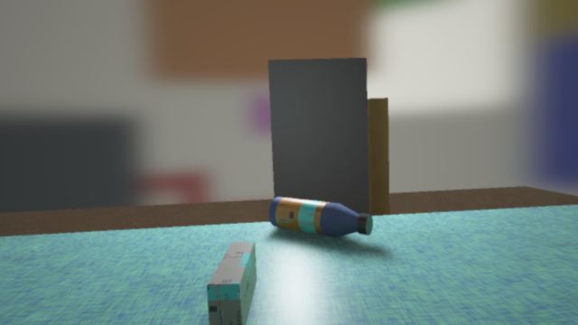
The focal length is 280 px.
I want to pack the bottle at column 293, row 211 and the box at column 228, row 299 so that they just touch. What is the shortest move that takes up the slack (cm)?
14.2
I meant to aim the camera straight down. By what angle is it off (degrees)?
85
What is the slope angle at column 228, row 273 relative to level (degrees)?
0
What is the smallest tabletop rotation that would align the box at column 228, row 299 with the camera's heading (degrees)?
1
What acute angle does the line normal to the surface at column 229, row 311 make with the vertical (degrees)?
90
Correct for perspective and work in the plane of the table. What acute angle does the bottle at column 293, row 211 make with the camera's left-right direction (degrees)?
35
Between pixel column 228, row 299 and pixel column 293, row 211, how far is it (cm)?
24.2
